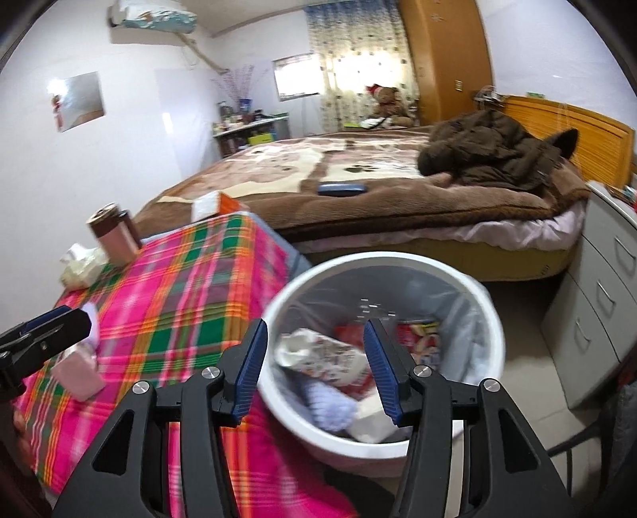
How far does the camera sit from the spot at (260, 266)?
407 mm
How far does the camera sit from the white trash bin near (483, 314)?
198 mm
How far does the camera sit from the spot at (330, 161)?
1035 mm
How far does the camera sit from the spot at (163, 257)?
419 mm
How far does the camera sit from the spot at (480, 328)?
199 mm
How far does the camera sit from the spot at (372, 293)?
316 mm
